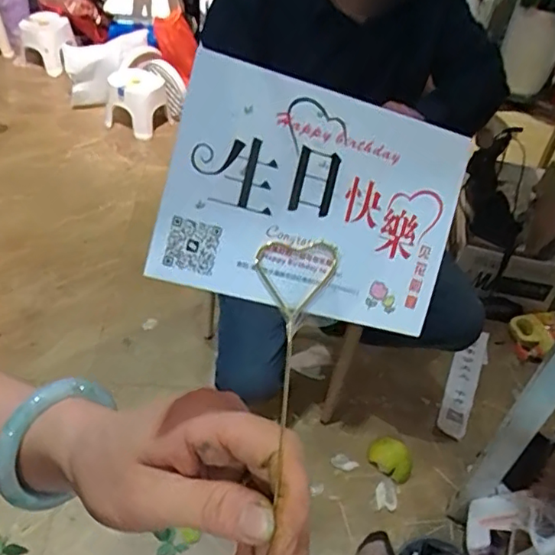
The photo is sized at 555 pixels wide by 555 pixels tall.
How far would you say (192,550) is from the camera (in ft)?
3.862

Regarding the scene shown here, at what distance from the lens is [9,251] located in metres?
1.744

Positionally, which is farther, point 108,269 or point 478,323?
point 108,269

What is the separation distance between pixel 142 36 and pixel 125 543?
5.921 feet

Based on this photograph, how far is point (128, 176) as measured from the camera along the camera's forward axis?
6.566 feet

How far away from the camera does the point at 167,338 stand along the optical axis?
1.525m

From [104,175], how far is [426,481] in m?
1.452

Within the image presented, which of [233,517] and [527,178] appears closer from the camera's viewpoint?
[233,517]

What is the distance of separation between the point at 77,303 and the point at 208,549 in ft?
2.574

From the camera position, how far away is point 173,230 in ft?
0.648

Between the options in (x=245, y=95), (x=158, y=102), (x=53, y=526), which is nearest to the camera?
(x=245, y=95)

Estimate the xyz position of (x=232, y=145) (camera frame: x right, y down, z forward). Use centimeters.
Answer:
(-1.6, -4.6, 20.2)

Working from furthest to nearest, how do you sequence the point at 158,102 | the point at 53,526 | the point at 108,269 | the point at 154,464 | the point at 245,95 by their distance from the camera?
the point at 158,102, the point at 108,269, the point at 53,526, the point at 154,464, the point at 245,95

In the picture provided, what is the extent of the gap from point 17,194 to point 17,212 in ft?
0.365

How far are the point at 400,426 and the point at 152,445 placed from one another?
1.253 metres

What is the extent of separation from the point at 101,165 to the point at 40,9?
93.4 centimetres

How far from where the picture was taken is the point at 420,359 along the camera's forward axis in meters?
1.545

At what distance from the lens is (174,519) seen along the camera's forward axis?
224 millimetres

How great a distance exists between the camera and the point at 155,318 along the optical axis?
1545 mm

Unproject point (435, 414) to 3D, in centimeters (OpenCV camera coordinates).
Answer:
(39.6, 34.5, 144.7)

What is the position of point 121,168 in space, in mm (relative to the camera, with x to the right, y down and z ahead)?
(-555, -387, 2048)

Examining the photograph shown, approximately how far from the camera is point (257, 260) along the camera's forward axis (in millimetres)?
206
